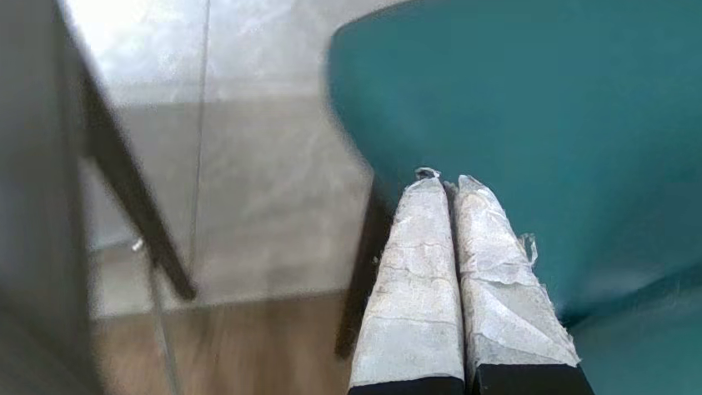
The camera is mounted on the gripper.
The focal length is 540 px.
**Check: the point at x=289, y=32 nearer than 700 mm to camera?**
No

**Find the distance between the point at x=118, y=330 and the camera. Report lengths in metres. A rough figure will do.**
0.90

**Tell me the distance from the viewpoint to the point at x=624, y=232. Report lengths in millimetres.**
275

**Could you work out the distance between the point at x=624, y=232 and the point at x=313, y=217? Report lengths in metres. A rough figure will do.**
0.81

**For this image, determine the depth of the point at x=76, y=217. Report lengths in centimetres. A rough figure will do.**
35

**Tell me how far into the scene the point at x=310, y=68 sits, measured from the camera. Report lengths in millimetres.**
1354

